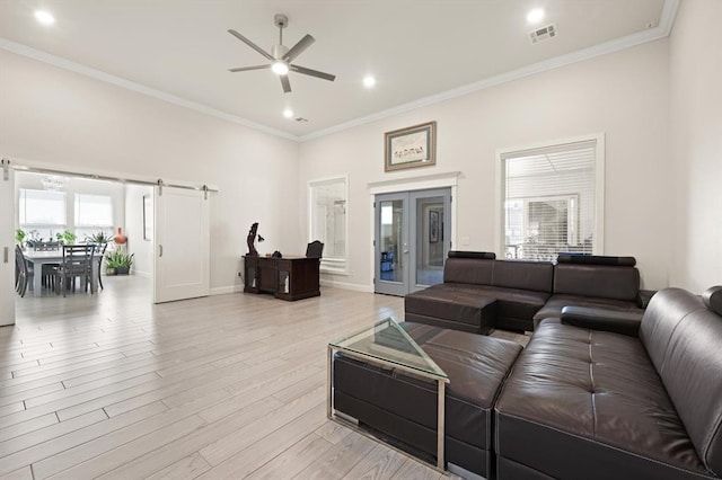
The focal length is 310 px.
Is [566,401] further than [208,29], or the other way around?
[208,29]

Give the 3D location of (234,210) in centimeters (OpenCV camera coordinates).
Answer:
(-279, -66, 681)

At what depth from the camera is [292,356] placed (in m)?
3.17

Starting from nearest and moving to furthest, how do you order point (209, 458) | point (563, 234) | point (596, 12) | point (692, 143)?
point (209, 458) → point (692, 143) → point (596, 12) → point (563, 234)

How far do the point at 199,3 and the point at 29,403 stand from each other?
13.4ft

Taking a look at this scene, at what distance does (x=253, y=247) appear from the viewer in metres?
6.79

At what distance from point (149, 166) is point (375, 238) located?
14.5ft

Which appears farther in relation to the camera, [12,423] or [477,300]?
[477,300]

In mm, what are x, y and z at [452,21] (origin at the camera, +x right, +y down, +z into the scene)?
(1107, -2629, 3727)

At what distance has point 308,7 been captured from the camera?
3.48 m

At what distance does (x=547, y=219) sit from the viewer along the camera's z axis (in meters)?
4.69

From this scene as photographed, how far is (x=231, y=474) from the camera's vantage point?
1.61 metres

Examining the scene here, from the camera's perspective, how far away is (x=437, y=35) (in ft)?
13.1

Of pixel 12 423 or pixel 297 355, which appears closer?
pixel 12 423

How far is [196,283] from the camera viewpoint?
241 inches

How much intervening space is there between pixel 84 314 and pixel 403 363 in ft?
17.7

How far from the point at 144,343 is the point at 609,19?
6650 mm

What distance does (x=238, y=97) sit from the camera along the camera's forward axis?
19.0 ft

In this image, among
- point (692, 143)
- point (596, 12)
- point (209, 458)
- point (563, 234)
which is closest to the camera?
point (209, 458)

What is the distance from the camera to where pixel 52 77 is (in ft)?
14.9

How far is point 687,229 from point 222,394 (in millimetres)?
4670

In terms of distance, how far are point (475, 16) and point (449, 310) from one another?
349cm

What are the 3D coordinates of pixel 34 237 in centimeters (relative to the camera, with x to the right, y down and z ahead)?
(-923, -8, 875)
